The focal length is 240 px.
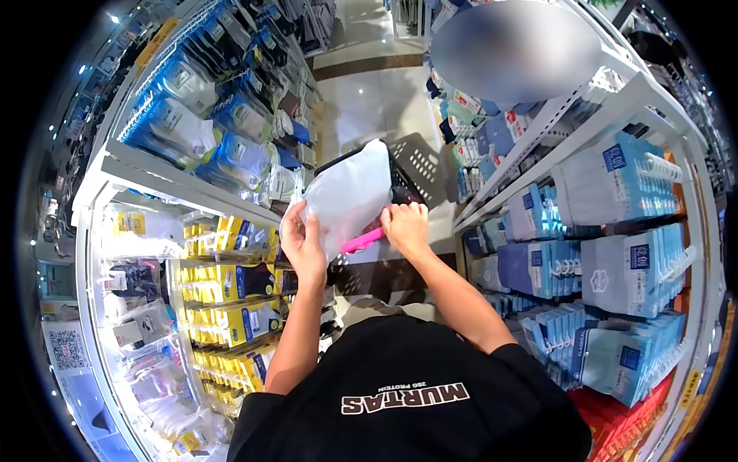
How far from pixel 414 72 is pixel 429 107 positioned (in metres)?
0.47

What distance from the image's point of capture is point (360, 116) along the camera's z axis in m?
1.83

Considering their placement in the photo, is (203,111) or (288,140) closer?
(203,111)

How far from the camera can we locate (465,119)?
2.961ft

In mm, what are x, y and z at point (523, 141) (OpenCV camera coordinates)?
(350, -265, 473)

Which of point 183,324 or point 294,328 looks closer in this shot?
point 294,328

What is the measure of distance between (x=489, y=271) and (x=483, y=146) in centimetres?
52.1

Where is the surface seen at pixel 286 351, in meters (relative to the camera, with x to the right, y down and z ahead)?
(-0.168, 0.180, 0.351)

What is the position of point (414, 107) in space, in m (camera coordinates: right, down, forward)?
(0.259, -1.189, 1.758)

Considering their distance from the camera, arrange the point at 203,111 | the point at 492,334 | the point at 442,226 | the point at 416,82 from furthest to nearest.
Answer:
the point at 416,82
the point at 442,226
the point at 203,111
the point at 492,334

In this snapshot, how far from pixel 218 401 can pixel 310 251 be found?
0.65 meters

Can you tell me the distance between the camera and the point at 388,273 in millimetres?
1637

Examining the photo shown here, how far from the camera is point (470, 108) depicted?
31.60 inches

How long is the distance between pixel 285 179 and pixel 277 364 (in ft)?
2.39

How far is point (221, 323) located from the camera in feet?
1.58

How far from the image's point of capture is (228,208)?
0.57 metres

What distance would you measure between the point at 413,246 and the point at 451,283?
113mm

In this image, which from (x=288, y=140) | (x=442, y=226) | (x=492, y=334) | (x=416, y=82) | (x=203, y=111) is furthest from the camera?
(x=416, y=82)

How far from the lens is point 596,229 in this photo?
0.45m

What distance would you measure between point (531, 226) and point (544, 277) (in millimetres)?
131

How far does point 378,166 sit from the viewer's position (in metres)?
0.58

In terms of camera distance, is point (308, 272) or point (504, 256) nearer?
point (308, 272)

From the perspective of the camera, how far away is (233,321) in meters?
0.49
